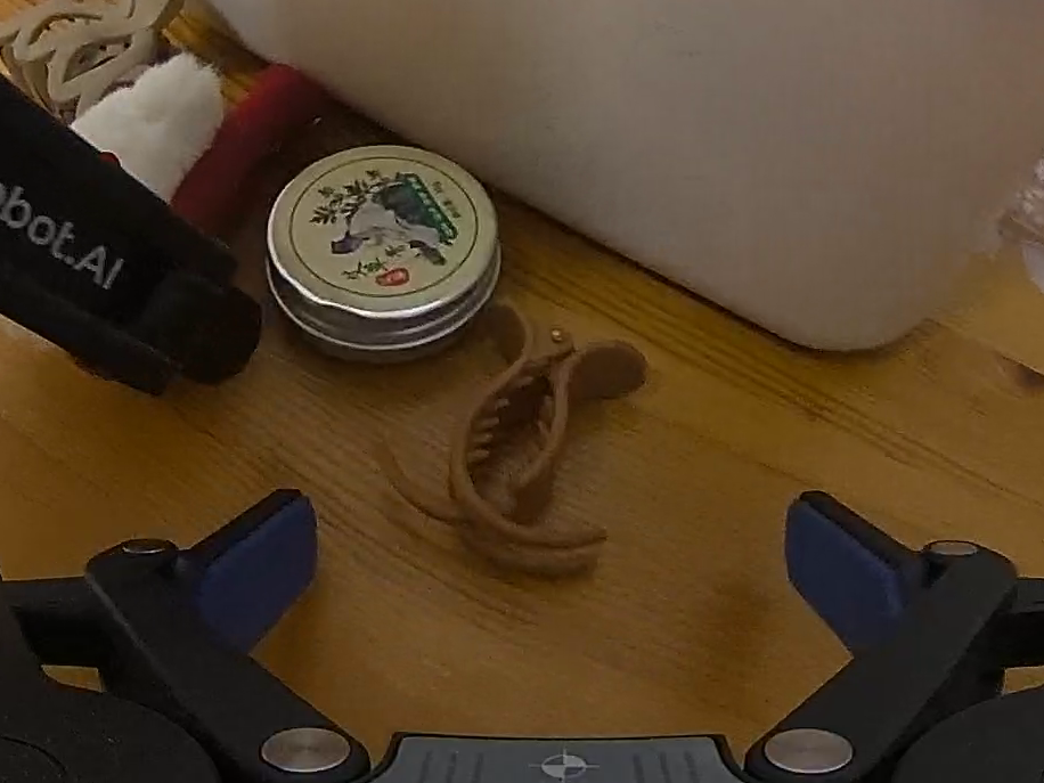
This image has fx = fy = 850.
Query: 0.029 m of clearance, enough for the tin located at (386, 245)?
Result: no
